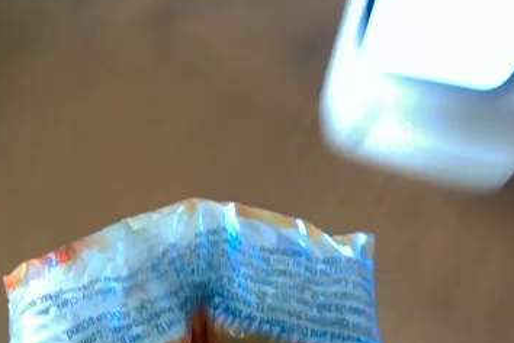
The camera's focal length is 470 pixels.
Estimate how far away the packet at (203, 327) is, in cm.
7.2
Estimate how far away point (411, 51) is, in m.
0.19
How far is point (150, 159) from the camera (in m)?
0.32
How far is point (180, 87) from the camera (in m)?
0.32
